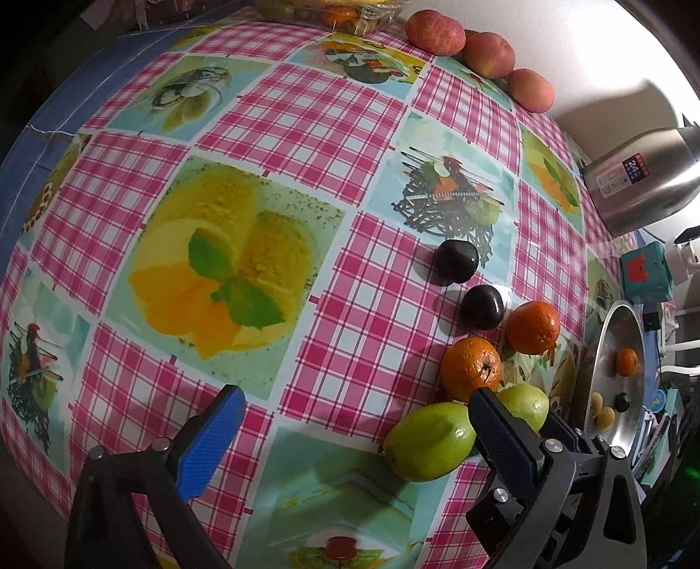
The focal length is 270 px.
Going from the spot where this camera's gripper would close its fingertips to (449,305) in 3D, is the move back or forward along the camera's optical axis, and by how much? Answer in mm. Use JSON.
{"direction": "forward", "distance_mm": 28}

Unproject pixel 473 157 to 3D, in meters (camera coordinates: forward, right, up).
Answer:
(0.187, 0.101, 0.128)

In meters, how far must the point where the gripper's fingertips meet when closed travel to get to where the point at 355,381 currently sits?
0.008

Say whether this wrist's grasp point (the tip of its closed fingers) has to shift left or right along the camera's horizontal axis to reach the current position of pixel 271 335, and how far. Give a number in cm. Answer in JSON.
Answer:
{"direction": "left", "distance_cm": 4.2}

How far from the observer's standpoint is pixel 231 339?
12.5cm

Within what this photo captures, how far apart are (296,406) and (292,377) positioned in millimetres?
15

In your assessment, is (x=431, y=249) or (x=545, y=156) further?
(x=545, y=156)

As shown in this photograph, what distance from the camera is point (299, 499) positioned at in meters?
0.118

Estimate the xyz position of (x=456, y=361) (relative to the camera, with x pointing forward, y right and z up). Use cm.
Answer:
(13.1, 5.3, -2.8)

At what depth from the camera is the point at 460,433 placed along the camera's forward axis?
0.363ft

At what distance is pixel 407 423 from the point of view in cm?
11.9

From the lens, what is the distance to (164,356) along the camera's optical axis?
0.114 metres

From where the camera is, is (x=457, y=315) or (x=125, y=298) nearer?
(x=125, y=298)

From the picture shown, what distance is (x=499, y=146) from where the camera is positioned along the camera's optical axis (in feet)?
0.654

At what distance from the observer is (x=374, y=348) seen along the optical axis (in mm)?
143

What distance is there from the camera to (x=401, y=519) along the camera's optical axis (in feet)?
0.419

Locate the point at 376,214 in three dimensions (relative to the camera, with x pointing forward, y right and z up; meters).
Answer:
(0.155, 0.013, 0.057)

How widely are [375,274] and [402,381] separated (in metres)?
0.062

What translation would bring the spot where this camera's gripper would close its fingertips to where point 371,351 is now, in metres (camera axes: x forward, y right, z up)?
(0.012, 0.009, 0.012)

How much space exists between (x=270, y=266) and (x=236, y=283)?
0.020 meters

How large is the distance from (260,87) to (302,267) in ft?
0.526

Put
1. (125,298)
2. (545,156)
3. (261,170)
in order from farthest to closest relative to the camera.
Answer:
(545,156) > (261,170) > (125,298)

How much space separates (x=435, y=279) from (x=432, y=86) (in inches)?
8.24

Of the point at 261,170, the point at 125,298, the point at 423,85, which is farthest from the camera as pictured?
the point at 423,85

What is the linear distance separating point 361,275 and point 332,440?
91 mm

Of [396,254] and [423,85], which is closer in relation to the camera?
[396,254]

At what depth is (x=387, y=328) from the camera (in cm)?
14.6
